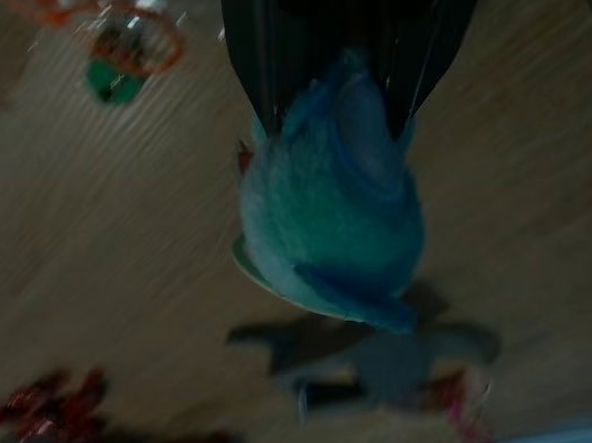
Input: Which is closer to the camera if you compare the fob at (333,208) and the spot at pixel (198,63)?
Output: the fob at (333,208)
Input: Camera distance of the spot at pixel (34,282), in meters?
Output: approx. 0.313 m
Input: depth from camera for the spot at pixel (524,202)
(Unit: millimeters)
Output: approx. 252 mm
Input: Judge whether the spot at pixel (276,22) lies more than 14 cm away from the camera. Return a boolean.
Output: false
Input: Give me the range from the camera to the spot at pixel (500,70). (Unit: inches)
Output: approx. 7.8 in
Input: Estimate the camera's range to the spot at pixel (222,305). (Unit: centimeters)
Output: approx. 32.3 cm
